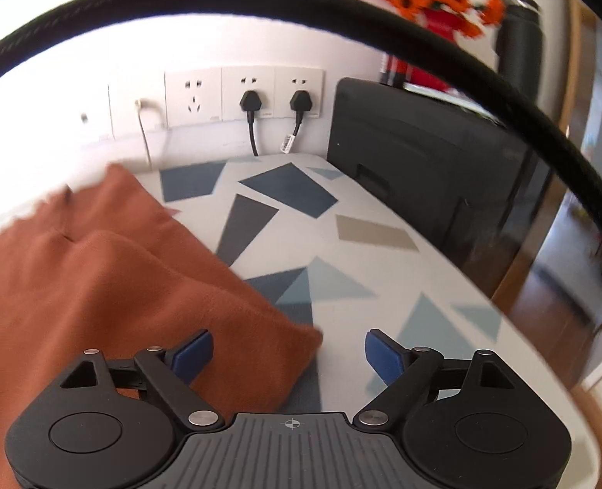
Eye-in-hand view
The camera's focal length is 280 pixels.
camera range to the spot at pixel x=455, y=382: 74 millimeters
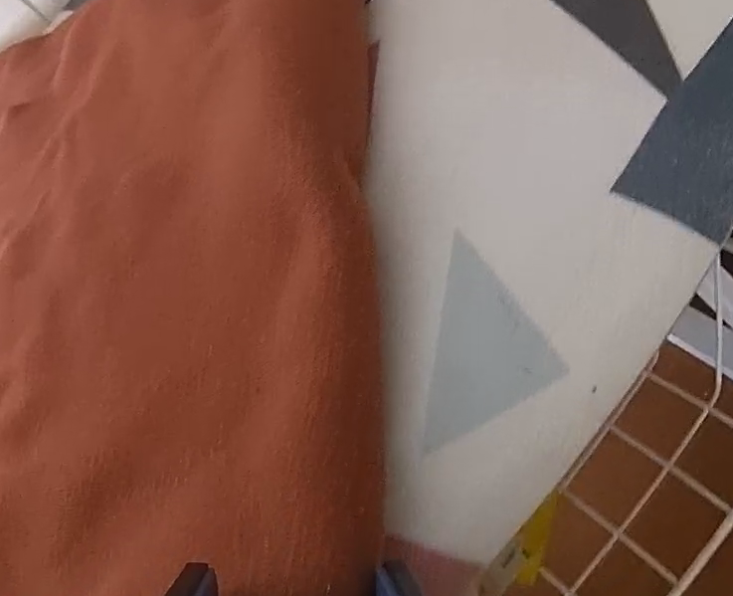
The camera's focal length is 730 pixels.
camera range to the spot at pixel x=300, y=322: 201 millimeters
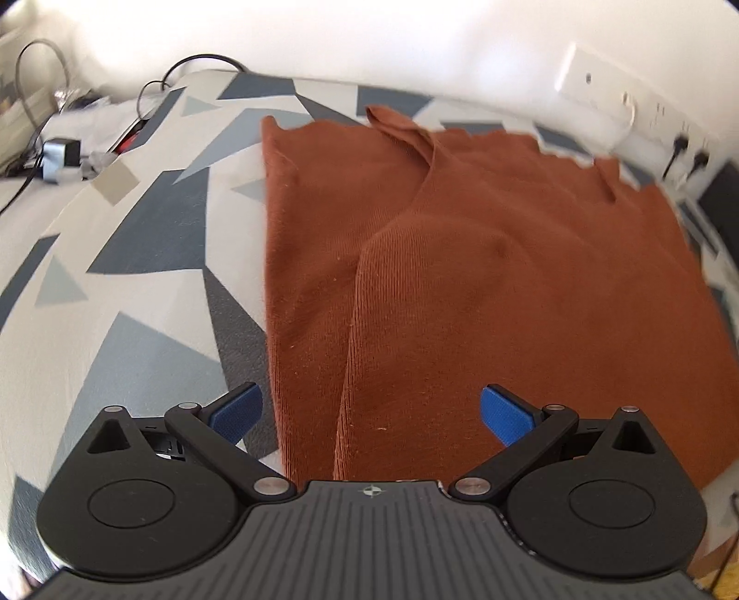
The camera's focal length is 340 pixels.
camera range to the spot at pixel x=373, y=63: 411 millimeters
